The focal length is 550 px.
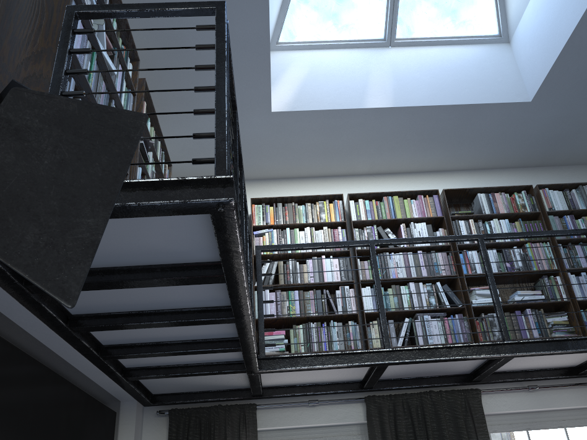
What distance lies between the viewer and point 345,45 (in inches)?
193

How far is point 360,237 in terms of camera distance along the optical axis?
4.88m

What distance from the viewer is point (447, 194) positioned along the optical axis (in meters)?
5.19

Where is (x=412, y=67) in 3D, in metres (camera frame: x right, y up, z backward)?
(1.06, 1.36, -4.83)

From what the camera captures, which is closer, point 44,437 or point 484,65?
point 44,437

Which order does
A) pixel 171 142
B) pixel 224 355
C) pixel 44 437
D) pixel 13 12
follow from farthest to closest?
pixel 171 142 > pixel 224 355 > pixel 44 437 > pixel 13 12

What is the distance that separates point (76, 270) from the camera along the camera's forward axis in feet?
1.37

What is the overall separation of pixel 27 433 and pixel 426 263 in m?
3.31

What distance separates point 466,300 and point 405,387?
896mm

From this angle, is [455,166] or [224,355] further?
[455,166]

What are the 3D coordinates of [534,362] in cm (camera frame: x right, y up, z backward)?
(188, -111, -432)

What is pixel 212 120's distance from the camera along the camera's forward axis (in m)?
4.60

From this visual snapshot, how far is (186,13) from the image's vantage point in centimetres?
213

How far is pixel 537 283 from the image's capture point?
4796 mm

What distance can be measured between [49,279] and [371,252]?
12.3 feet

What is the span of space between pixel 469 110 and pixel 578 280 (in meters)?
1.73

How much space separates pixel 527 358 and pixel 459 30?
2.89 metres

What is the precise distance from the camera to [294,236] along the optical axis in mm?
4896

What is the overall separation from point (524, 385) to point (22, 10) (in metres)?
4.42

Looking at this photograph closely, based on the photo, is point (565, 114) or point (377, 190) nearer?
point (565, 114)

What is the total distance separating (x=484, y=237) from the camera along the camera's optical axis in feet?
13.7

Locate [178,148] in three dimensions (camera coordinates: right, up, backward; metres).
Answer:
(-1.03, 0.64, -4.93)

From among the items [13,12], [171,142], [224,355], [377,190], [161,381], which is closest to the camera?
[13,12]
